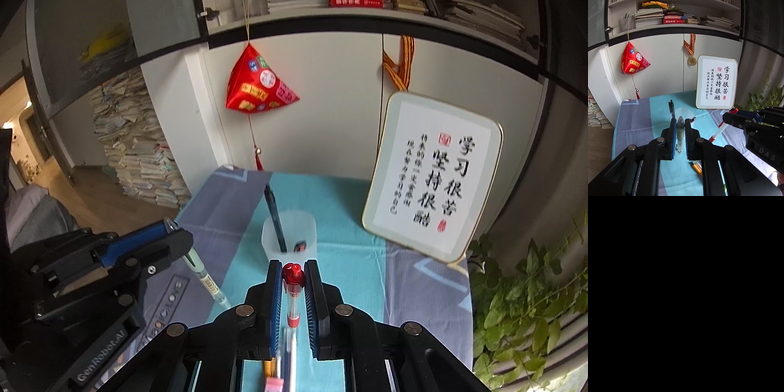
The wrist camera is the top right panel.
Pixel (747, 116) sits 12cm from the camera.
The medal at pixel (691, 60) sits 63cm from the camera.
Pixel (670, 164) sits 24cm from the camera.
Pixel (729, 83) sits 40cm from the camera.
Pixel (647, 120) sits 37cm from the camera.
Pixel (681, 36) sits 51cm from the camera.
